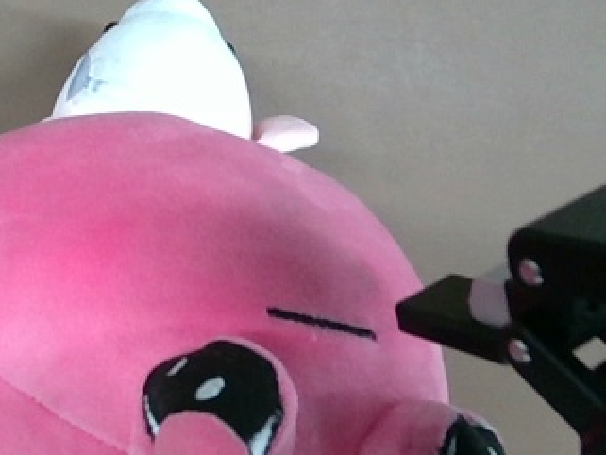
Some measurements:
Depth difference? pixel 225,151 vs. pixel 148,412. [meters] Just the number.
0.072

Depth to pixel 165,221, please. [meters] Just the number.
0.186

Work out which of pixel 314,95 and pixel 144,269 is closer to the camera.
pixel 144,269

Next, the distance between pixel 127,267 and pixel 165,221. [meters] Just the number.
0.016

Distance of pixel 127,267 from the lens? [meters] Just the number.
0.179

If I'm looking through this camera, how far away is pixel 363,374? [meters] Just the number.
0.178

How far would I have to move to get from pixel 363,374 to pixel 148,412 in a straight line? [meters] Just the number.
0.060

